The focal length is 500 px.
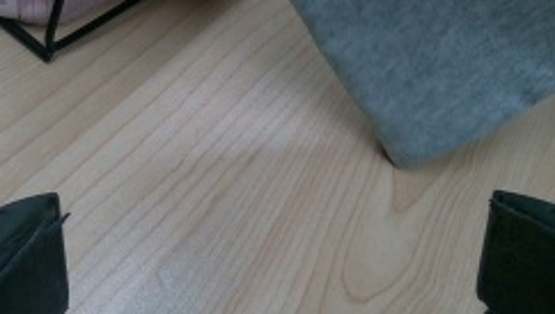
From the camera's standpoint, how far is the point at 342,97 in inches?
8.75

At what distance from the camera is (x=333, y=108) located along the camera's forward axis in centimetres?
21.6

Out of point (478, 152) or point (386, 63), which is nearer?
point (386, 63)

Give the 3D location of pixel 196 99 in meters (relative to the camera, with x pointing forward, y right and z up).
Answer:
(0.199, -0.033, 0.023)

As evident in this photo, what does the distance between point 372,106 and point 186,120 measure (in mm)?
71

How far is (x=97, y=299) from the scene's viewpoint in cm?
14.4

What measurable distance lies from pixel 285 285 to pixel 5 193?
98mm

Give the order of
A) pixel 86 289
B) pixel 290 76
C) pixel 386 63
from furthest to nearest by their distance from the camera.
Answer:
pixel 290 76 → pixel 386 63 → pixel 86 289

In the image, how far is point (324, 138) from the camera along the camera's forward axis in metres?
0.206

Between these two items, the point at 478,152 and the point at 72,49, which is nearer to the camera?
the point at 72,49

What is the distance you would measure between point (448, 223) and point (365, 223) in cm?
3.4

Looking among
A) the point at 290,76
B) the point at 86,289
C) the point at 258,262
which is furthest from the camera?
the point at 290,76

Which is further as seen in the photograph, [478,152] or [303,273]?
[478,152]

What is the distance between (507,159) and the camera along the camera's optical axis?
22.6 centimetres

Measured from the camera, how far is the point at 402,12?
18.0 cm

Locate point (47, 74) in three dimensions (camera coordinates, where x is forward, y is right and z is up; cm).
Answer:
(18.6, -9.0, 3.2)

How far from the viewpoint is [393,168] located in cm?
20.6

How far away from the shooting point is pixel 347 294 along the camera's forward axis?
0.552 feet

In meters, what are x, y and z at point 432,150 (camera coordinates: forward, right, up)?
(0.201, 0.059, 0.002)

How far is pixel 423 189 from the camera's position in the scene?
20.4 centimetres

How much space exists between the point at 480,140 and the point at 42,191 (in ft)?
0.595

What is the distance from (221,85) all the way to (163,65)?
2.5cm

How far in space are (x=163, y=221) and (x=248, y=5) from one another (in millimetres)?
122
